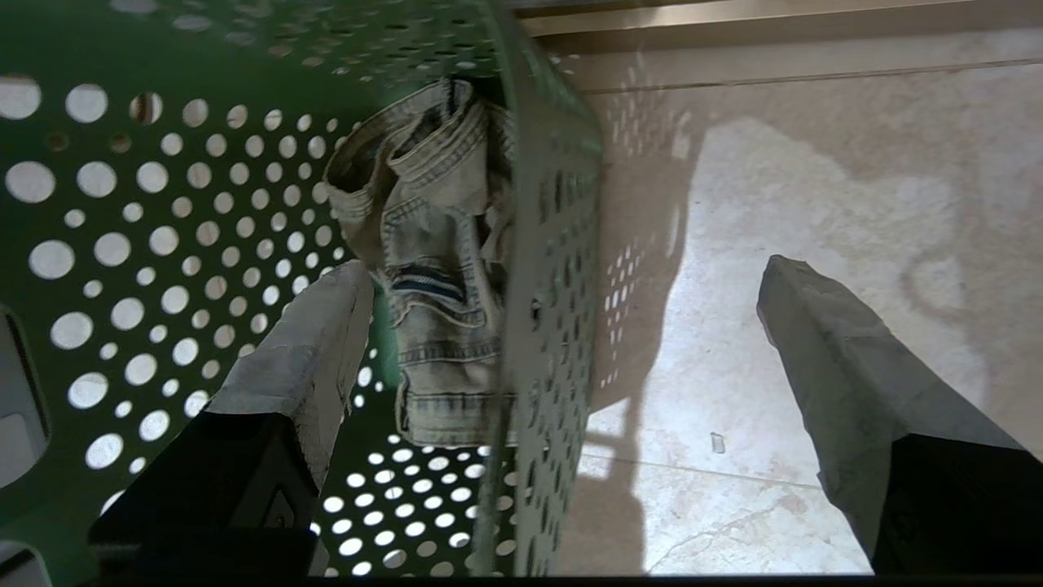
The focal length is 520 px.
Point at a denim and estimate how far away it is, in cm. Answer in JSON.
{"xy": [418, 169], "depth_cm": 37.4}
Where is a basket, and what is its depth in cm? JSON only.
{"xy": [200, 94], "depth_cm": 32.7}
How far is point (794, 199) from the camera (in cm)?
39.2
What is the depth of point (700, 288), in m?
0.435
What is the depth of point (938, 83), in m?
0.342
